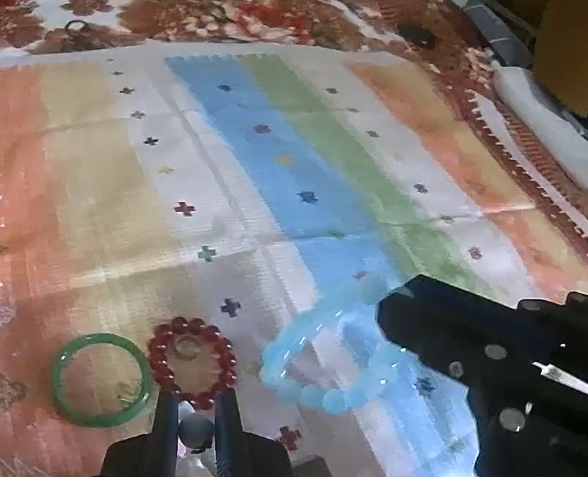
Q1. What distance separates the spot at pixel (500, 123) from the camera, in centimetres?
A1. 86.7 centimetres.

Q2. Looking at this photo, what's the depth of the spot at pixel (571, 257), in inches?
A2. 24.8 inches.

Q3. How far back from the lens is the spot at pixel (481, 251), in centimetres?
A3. 54.1 centimetres.

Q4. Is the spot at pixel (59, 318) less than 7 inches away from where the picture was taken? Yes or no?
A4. No.

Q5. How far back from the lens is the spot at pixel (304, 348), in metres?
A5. 0.358 metres.

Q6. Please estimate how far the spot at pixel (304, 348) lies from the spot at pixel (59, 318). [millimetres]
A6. 196 millimetres.

